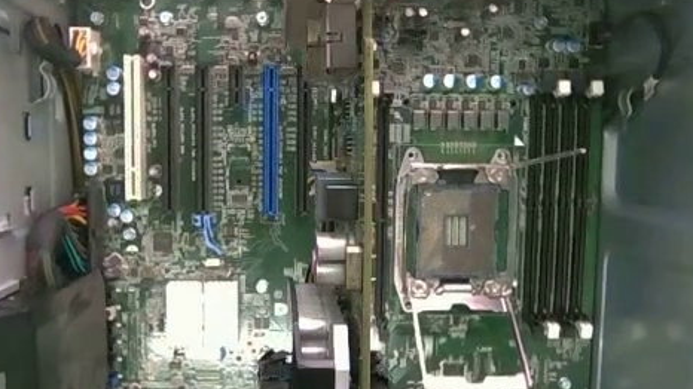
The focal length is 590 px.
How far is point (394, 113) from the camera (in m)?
0.36
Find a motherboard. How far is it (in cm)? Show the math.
Location: (225, 144)
Edge pixels: (107, 207), (595, 199)
Apparent size = sqrt((595 - 107)^2 + (207 - 199)^2) = 488 px
Real size: about 30.2 cm
Distance from the camera = focal length * real size / apparent size = 590 * 30.2 / 488 = 36.5 cm
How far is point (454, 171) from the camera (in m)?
0.36
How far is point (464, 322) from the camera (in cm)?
36.8
